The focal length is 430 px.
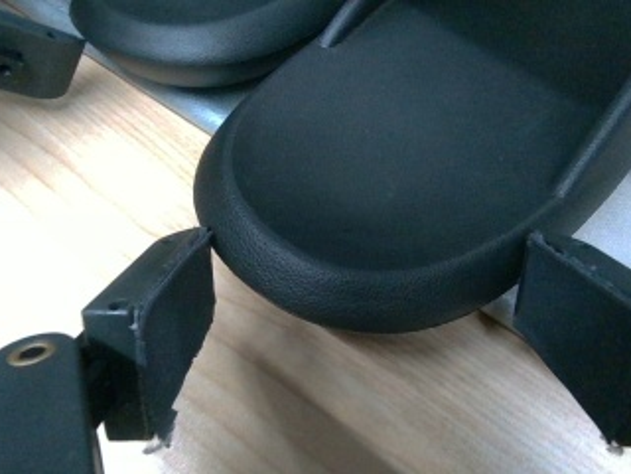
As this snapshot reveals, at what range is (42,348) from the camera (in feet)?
0.202

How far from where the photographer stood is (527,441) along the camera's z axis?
10.8cm

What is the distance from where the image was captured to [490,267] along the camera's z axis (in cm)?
8.6

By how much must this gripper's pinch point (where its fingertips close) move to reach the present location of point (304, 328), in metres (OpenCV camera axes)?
(-0.014, 0.019, 0.009)

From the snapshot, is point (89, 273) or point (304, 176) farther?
point (89, 273)

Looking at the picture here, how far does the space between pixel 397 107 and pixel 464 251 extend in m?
0.056

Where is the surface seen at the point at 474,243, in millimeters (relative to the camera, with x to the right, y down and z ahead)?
(33, 1, 87)

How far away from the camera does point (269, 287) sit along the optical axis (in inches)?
3.50

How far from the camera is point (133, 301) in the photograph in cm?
6.4

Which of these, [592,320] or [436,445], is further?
[436,445]

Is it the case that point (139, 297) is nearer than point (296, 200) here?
Yes

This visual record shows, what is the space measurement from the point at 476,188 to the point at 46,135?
145 mm

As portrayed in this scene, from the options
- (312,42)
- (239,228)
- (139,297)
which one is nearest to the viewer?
(139,297)

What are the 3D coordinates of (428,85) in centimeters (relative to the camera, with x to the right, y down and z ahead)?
(3.4, -4.5, 12.8)

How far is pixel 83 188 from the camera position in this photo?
0.142 metres

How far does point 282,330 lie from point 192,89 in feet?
0.306

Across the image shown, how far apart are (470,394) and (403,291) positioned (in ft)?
0.164

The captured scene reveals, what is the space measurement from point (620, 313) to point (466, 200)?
0.042 m

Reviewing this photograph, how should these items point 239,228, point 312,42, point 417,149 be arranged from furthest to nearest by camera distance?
point 312,42 > point 417,149 > point 239,228

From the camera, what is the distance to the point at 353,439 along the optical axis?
0.107m

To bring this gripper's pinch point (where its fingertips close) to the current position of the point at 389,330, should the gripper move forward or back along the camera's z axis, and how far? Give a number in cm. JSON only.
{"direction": "back", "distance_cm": 2.7}

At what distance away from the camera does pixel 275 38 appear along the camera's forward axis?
134 millimetres

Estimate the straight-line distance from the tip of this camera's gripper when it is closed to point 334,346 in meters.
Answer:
0.025

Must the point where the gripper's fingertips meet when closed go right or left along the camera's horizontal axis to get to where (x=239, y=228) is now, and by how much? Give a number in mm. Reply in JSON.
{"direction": "left", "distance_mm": 27}

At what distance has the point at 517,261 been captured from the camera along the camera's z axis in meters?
0.088

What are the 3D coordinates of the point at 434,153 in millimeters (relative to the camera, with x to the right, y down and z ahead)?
(31, -22, 111)
